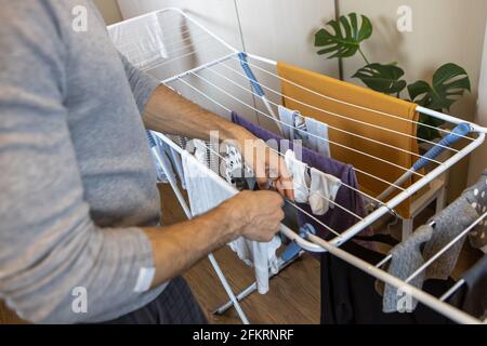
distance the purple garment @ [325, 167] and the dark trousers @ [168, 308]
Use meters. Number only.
0.56

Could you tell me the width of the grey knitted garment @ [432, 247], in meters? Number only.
0.11

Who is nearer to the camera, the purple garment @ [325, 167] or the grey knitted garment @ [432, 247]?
grey knitted garment

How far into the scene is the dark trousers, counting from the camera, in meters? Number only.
1.47

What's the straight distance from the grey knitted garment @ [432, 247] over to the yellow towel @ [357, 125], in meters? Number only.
0.58

